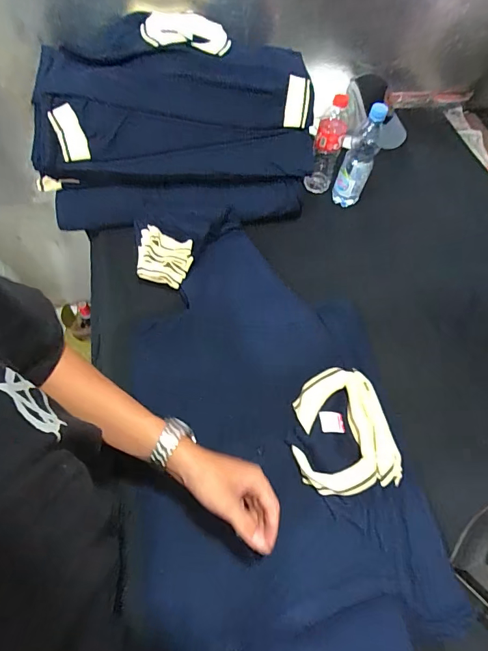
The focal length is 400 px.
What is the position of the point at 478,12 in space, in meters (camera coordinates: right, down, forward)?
(0.566, -0.755, 0.976)

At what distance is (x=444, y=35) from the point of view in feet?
3.370

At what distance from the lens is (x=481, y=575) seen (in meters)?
0.602

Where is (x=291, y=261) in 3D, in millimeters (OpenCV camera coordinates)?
(112, -153, 962)

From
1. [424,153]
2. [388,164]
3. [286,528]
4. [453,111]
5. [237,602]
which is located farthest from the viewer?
[453,111]

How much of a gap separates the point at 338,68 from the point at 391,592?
125.8 centimetres

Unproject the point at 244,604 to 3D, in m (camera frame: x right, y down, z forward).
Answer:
(0.000, 0.367, 0.533)

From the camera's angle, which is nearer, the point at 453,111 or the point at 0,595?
the point at 0,595

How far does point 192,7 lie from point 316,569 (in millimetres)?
1135

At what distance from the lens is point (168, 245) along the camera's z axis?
0.805 m

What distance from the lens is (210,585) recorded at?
21.81 inches

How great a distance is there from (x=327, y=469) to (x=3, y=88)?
1085 mm

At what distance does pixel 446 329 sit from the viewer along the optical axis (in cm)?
98.1

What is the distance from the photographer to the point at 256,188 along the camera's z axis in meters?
0.890

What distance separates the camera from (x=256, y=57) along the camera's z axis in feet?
2.582

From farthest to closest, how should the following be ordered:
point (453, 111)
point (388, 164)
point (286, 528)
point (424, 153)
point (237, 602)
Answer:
1. point (453, 111)
2. point (424, 153)
3. point (388, 164)
4. point (286, 528)
5. point (237, 602)

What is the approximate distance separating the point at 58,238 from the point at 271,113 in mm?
872

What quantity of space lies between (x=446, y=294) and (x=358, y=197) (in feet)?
1.039

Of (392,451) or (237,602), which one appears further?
(392,451)

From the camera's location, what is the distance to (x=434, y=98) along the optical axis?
1187 mm

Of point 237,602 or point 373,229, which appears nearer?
point 237,602

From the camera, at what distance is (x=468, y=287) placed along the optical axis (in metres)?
0.983

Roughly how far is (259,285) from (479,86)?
3.131 feet
